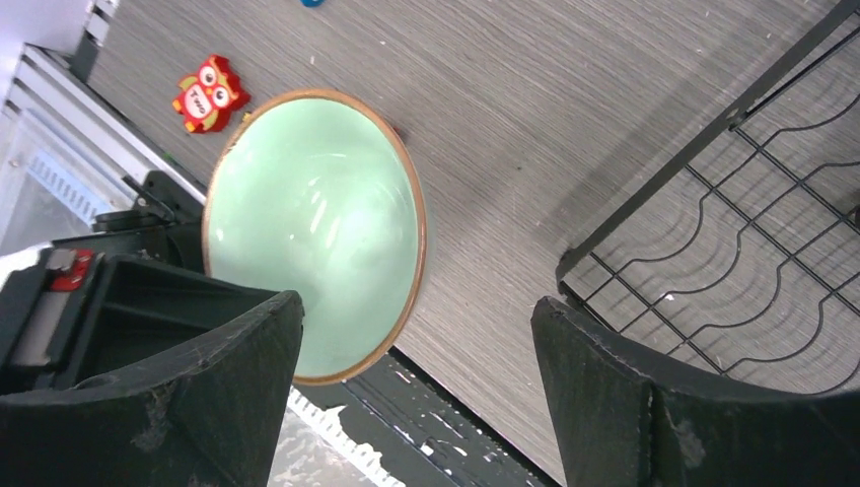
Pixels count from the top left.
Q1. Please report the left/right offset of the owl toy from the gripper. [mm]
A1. left: 195 mm

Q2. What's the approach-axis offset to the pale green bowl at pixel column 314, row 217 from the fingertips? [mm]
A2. 70 mm

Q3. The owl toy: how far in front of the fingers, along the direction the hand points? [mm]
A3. 292 mm

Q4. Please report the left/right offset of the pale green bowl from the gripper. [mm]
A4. left: 51 mm

